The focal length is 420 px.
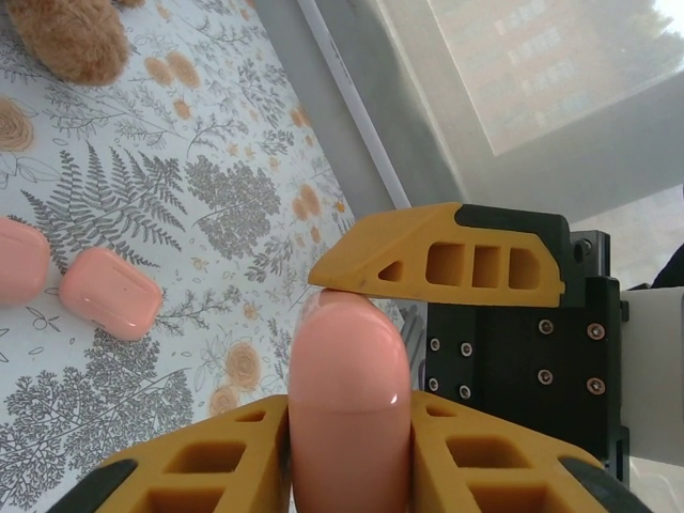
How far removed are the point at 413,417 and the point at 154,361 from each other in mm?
249

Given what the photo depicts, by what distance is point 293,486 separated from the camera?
7.3 cm

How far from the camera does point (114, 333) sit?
257mm

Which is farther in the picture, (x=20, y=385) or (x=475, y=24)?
(x=475, y=24)

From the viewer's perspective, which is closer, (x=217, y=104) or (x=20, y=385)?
(x=20, y=385)

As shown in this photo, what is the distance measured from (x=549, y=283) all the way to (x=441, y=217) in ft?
0.123

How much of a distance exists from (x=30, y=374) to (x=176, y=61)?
332mm

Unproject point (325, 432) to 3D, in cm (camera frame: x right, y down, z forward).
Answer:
(-0.2, 2.8, 6.6)

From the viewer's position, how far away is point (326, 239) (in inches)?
22.58

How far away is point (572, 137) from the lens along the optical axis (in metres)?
0.664

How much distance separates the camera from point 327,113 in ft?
2.517

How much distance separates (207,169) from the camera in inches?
16.03

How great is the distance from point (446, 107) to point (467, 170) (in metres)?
0.113

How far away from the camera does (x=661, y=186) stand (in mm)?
649

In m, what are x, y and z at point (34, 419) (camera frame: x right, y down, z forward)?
(-0.155, 0.083, 0.213)

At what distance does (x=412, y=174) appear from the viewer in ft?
2.497

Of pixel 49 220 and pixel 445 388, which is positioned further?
pixel 49 220

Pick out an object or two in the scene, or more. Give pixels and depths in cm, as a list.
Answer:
- salmon-pink charging case (350, 406): 6.5 cm
